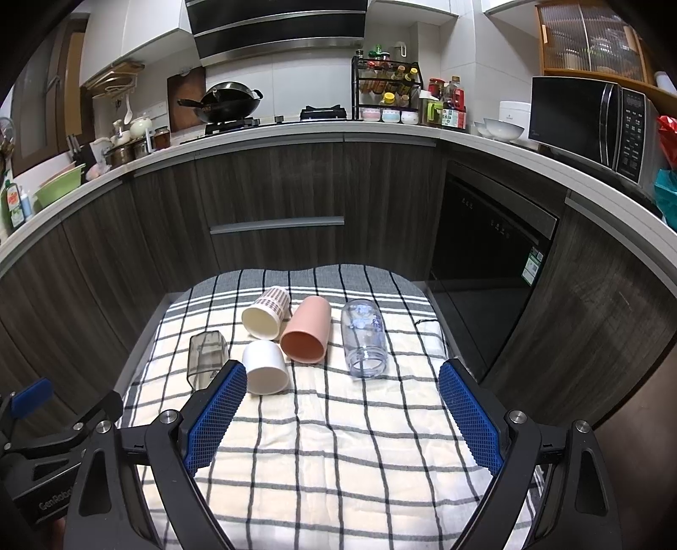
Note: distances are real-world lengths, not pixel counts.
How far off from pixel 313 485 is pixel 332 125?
985 mm

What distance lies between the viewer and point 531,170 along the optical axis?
0.43 meters

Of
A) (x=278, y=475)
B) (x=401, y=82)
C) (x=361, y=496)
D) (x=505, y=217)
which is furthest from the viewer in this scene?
(x=401, y=82)

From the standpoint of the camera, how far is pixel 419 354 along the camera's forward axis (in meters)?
0.42

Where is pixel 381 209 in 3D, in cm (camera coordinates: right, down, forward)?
(15.6, -33.6, 102.2)

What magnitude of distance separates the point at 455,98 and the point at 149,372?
129.8 centimetres

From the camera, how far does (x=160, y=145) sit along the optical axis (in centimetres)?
104.8

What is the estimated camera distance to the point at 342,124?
784 mm

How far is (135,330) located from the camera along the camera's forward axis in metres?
0.91

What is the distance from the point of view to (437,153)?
2.861 feet

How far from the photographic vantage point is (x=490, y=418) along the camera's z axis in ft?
0.22

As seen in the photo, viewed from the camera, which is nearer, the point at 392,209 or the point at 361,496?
the point at 361,496

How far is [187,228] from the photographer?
99.7 cm

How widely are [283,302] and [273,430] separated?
23.9cm

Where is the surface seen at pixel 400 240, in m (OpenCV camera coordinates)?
(0.250, -0.223, 1.113)

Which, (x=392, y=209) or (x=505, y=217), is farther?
(x=392, y=209)

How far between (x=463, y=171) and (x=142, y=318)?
149.9 cm

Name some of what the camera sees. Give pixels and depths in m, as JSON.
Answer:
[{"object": "dishwasher", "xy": [487, 254], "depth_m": 0.687}, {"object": "small table", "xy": [324, 437], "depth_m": 0.311}]
